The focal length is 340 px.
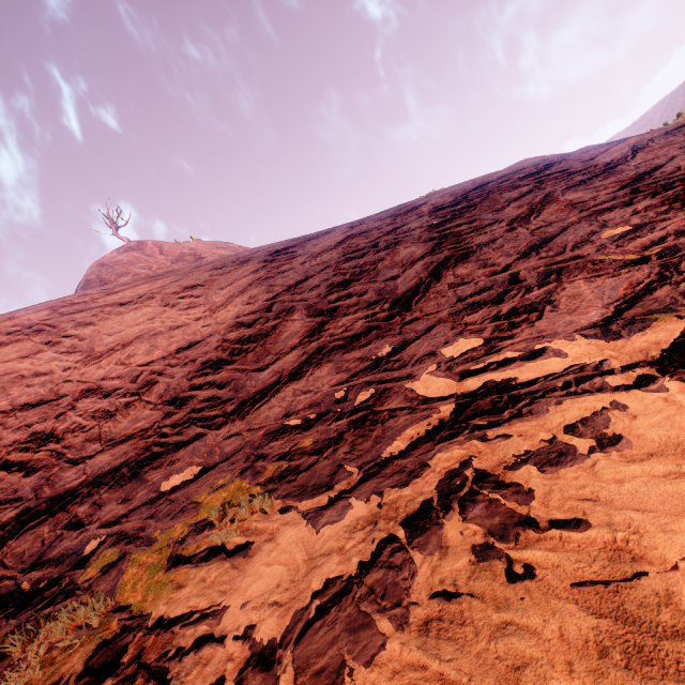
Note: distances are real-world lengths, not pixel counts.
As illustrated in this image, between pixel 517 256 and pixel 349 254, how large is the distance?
13.7 ft

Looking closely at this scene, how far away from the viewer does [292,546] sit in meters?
2.23

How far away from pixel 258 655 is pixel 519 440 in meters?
1.89

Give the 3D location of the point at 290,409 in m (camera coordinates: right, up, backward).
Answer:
(-0.67, -0.87, -4.44)

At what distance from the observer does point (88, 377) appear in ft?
23.9

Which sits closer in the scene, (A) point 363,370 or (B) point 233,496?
(B) point 233,496

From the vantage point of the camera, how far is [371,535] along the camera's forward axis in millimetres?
2010

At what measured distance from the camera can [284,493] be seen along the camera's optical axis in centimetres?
292

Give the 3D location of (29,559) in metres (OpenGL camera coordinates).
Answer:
(-3.40, -2.35, -3.72)

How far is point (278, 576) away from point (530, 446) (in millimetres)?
1745

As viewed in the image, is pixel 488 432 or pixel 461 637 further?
pixel 488 432

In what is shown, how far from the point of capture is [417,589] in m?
1.59

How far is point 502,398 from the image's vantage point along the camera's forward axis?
2818mm

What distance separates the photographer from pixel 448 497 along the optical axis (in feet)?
6.79

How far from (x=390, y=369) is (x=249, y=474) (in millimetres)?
2005

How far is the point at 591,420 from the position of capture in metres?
2.16

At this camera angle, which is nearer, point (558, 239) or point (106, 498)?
point (106, 498)

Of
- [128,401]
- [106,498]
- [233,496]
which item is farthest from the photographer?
[128,401]

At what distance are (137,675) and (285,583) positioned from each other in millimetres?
882

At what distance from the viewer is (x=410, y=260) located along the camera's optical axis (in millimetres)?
7004

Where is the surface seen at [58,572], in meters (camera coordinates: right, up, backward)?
(-2.80, -2.26, -3.37)

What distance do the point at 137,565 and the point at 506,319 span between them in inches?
178

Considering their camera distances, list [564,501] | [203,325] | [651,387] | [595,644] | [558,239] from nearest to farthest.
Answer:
[595,644]
[564,501]
[651,387]
[558,239]
[203,325]
